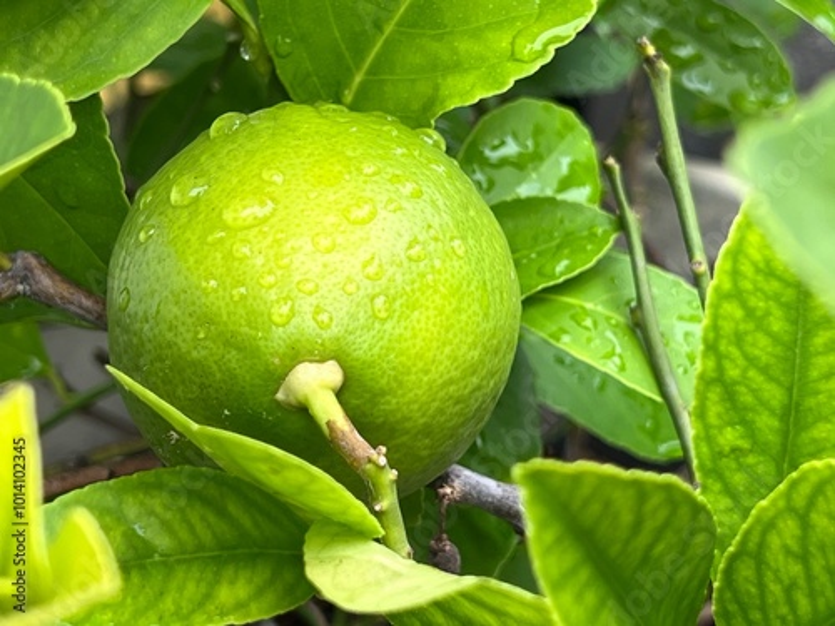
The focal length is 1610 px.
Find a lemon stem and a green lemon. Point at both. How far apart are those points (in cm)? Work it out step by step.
Lemon stem: at (348, 443), depth ~ 22.4 cm
Green lemon: at (316, 287), depth ~ 23.3 cm
Gap across the image ~ 2.2 cm
Depth gap = 23.3 - 22.4 = 0.9 cm
Total distance = sqrt(gap across the image**2 + depth gap**2) = sqrt(2.2**2 + 0.9**2) = 2.4 cm
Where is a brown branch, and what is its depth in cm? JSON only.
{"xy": [481, 494], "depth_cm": 28.0}
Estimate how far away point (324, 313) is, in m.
0.23
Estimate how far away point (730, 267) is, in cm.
22.5
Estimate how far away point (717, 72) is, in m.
0.36
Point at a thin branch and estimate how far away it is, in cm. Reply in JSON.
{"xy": [650, 314], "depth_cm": 31.9}
